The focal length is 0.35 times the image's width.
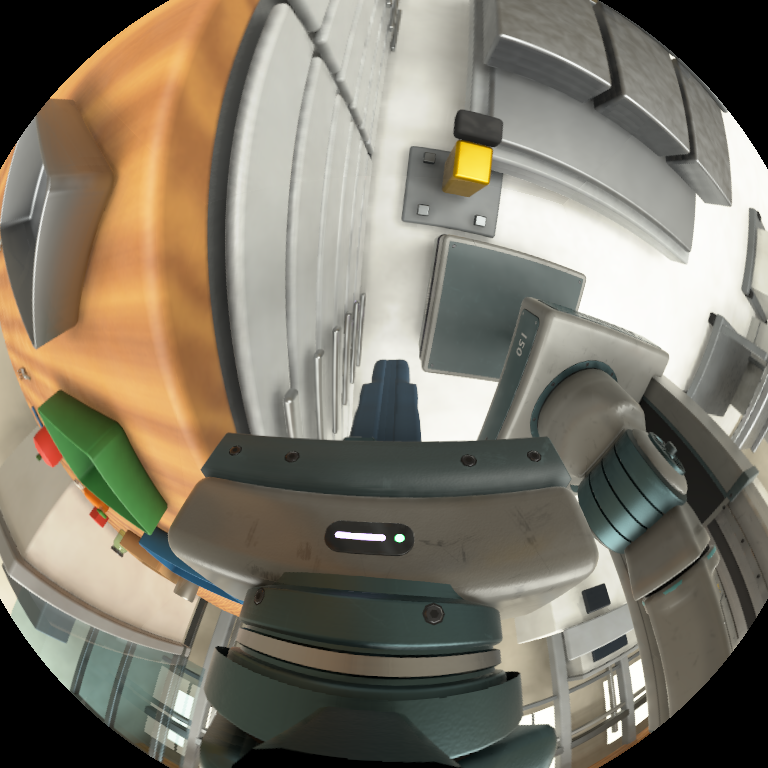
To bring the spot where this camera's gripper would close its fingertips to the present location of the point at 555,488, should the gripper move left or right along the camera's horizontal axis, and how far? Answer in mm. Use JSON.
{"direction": "right", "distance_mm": 41}

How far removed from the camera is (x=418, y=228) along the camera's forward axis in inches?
32.63

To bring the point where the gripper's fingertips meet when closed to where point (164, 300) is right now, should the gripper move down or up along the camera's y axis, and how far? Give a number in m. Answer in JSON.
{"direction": "up", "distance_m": 0.042}

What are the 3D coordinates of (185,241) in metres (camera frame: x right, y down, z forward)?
(-0.120, -0.086, 0.112)

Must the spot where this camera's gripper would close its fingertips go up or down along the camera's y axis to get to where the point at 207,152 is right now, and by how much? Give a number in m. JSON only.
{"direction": "up", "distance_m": 0.141}

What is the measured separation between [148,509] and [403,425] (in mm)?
307

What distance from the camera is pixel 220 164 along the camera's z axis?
0.479 feet

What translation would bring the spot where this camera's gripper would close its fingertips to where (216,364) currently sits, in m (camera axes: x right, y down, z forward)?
(-0.133, -0.009, 0.011)

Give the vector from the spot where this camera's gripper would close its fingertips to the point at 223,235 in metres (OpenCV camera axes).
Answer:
(-0.157, -0.135, 0.028)

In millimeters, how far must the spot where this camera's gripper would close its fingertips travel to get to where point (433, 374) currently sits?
979

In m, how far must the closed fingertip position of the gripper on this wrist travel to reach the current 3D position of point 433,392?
1.025

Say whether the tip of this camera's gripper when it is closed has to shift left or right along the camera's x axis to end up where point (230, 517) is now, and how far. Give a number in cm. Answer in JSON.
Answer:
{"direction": "left", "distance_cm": 4.3}

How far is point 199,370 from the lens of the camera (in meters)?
0.155

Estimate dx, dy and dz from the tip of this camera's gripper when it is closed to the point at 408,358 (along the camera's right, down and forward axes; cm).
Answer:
(9.7, -9.9, 92.8)

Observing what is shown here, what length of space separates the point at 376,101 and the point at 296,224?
0.698 meters

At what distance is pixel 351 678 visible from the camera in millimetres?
21

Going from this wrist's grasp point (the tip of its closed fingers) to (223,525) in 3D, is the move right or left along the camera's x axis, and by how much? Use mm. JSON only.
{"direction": "left", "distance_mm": 44}

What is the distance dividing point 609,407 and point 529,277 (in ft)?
1.880

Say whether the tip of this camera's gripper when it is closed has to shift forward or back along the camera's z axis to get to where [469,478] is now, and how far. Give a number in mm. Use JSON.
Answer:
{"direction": "back", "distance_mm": 100}

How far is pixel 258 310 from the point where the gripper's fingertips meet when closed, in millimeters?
164
